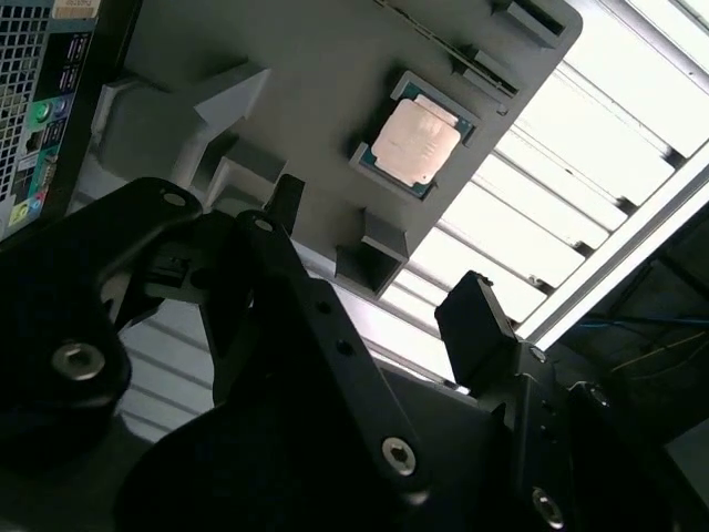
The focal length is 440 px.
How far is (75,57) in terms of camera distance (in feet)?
0.77

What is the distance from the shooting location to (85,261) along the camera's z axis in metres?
0.07

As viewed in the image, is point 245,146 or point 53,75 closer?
point 53,75

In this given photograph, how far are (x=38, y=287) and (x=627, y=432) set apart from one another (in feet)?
0.38

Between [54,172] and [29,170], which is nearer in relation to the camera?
[29,170]

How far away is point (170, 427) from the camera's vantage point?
0.42 metres

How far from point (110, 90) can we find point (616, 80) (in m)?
0.29

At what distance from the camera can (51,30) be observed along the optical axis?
205 mm

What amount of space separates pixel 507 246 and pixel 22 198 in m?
0.32

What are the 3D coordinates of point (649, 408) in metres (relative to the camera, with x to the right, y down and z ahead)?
(1.028, 0.501, 1.500)

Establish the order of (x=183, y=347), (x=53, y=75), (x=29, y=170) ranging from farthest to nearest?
1. (x=183, y=347)
2. (x=29, y=170)
3. (x=53, y=75)

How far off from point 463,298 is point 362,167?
0.488 ft

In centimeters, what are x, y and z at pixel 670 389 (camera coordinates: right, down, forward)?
(106.9, 42.3, 145.8)

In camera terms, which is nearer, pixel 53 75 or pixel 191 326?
pixel 53 75

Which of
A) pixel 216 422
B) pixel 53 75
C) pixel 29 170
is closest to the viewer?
pixel 216 422

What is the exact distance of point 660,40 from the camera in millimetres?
251

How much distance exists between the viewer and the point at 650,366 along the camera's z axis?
1.40 meters

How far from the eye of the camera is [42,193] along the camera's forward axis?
10.96 inches

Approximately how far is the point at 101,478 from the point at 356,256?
26.4 centimetres

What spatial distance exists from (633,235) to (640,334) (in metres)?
1.25

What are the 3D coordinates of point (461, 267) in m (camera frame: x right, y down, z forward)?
(0.081, 0.003, 0.327)

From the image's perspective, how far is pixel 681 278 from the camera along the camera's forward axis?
1.22 m

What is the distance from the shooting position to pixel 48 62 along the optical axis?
0.706ft
